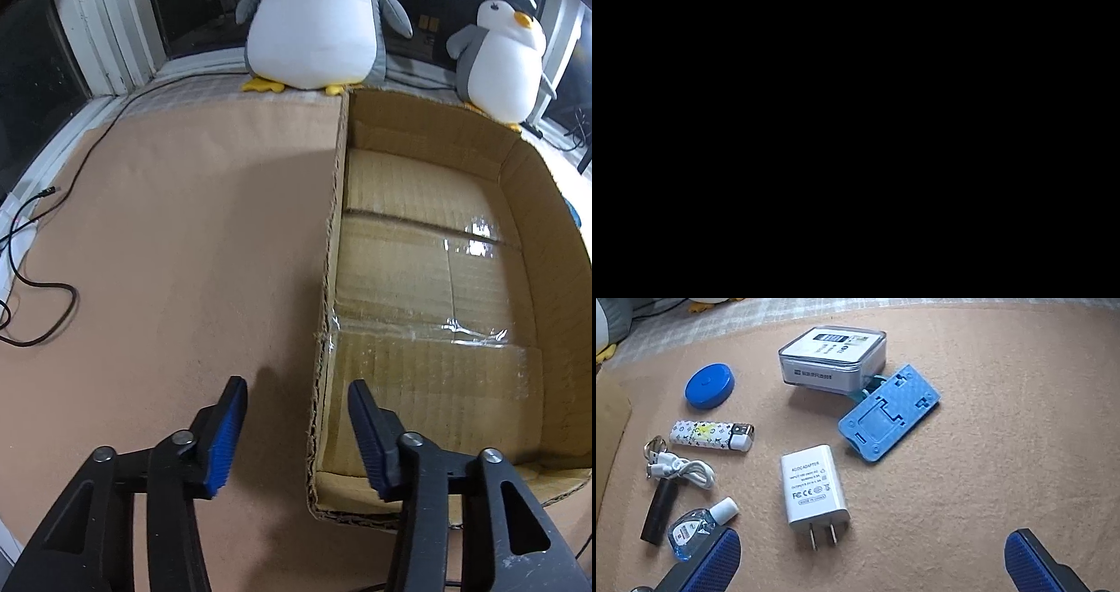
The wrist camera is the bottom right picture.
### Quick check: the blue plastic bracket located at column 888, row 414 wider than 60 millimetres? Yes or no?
no

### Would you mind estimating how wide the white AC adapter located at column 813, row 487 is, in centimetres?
3.6 centimetres

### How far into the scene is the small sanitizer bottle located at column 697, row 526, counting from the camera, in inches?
7.0 inches

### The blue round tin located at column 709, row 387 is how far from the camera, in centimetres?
25.4 centimetres

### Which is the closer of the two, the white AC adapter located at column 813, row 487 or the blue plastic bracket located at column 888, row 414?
the white AC adapter

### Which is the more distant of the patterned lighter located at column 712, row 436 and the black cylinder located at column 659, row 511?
the patterned lighter

